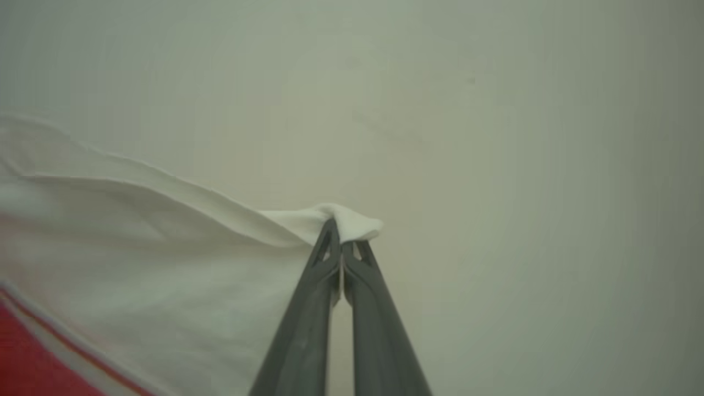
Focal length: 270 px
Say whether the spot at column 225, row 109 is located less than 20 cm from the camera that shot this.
No
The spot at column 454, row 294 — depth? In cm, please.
About 34.7 cm
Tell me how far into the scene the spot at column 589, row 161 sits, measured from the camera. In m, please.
About 0.347 m
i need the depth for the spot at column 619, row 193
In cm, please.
About 34.5 cm
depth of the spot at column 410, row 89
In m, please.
About 0.364 m
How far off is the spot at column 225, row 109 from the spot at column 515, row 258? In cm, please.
About 42.5 cm
